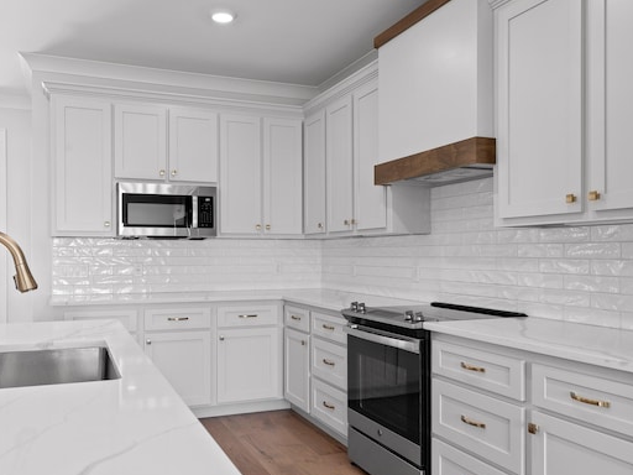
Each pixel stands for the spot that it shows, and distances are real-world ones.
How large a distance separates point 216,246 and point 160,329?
39.7 inches

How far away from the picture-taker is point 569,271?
270cm

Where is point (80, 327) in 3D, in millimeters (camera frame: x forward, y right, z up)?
(2336, -950, -362)

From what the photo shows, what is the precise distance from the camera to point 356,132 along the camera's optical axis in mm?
3991

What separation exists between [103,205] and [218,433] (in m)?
1.81

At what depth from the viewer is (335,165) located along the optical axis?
4.30 metres

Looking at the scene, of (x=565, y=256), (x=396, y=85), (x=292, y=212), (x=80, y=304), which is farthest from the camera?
(x=292, y=212)

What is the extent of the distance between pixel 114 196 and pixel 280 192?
131 cm

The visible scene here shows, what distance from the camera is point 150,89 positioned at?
14.7 ft

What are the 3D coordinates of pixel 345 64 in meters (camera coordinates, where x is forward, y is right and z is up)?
(4.46, 0.22, 1.30)

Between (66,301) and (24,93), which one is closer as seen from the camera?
(66,301)

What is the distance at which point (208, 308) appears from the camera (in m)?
4.25

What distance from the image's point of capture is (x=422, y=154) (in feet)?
9.91

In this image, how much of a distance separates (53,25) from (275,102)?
6.17 feet

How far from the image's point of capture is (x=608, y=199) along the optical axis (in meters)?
2.15

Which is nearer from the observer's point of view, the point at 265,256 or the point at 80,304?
the point at 80,304

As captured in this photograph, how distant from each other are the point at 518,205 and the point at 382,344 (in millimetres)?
952

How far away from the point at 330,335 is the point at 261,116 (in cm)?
198

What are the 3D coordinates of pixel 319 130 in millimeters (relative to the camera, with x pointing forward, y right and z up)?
(4572, 22, 827)

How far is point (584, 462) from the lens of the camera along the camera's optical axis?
6.33 feet

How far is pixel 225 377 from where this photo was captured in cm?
431

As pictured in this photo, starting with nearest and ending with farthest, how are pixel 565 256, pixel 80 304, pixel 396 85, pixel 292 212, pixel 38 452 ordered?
pixel 38 452 → pixel 565 256 → pixel 396 85 → pixel 80 304 → pixel 292 212

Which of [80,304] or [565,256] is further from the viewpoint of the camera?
[80,304]
